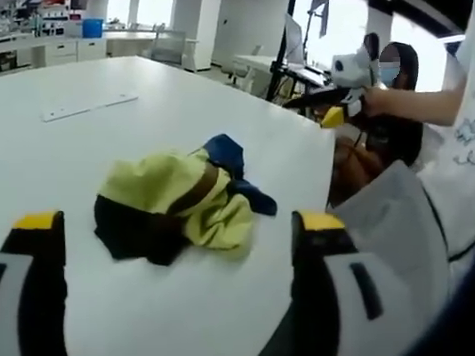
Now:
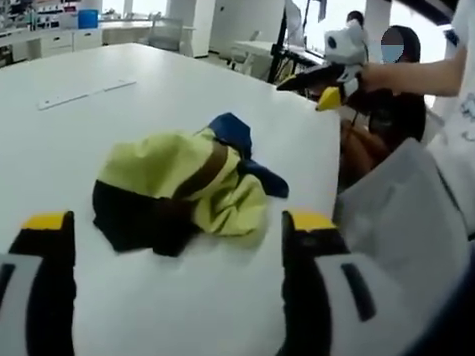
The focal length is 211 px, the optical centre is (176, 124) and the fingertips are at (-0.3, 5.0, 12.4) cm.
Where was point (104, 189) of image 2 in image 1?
[105, 203]
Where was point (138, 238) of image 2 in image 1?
[134, 249]
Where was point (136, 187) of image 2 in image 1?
[133, 202]
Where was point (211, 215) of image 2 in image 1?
[201, 229]
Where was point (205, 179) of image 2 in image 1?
[197, 197]
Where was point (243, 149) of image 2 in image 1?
[234, 170]
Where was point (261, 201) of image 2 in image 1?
[248, 219]
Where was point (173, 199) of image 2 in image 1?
[167, 214]
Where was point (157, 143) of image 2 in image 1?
[154, 163]
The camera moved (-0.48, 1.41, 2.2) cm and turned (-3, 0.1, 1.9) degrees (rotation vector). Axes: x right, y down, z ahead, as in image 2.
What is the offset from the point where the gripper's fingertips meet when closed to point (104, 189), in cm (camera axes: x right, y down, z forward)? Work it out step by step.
Same point in image 1: (105, 203)
Lens distortion: too large to triangulate
Depth by eye ≈ 22.3 cm
Right of the camera ≈ -8.3 cm
Down from the camera ≈ 7.4 cm
From the fingertips = (right, down, depth) − fingertips = (-8.3, 7.4, 22.3) − (-0.3, 5.0, 12.4) = (-8.0, 2.4, 9.9) cm
Between the fingers? no
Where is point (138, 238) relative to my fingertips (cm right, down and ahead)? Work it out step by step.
Same point in image 1: (134, 249)
Lens distortion: too large to triangulate
Depth by eye ≈ 20.2 cm
Right of the camera ≈ -4.2 cm
Down from the camera ≈ 12.3 cm
From the fingertips = (right, down, depth) − fingertips = (-4.2, 12.3, 20.2) − (-0.3, 5.0, 12.4) = (-3.9, 7.3, 7.8) cm
Between the fingers? no
